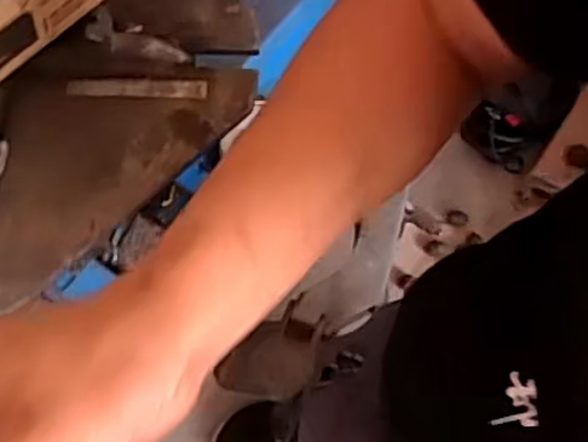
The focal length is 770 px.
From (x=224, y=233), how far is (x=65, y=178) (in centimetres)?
53.1

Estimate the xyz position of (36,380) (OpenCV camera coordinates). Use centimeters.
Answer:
(-8.8, 5.3, 26.7)

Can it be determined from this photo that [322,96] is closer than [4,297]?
Yes

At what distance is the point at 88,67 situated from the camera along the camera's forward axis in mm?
832

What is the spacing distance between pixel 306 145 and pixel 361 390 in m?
0.298

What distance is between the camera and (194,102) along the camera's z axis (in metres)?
0.837

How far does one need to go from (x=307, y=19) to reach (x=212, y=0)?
0.969ft

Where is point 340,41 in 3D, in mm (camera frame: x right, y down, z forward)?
(22, -85, 354)

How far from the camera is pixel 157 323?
0.945ft

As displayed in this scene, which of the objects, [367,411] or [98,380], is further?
[367,411]

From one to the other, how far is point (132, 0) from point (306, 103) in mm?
592

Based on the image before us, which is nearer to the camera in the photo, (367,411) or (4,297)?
(367,411)

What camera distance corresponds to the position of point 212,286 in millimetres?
309

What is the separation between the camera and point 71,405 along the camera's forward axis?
0.266 metres

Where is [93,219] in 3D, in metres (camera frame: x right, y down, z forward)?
(-0.205, -0.003, 0.781)

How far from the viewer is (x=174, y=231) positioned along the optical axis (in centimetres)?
31.1

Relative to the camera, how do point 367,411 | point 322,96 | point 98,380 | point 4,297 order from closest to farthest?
point 98,380
point 322,96
point 367,411
point 4,297

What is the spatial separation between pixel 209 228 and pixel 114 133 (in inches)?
21.31

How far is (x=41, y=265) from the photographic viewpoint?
0.756m

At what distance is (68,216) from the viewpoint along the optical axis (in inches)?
30.45

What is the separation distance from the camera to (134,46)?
0.831 m

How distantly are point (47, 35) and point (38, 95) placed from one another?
0.290ft

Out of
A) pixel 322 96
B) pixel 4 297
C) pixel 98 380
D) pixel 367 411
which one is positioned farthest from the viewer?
pixel 4 297
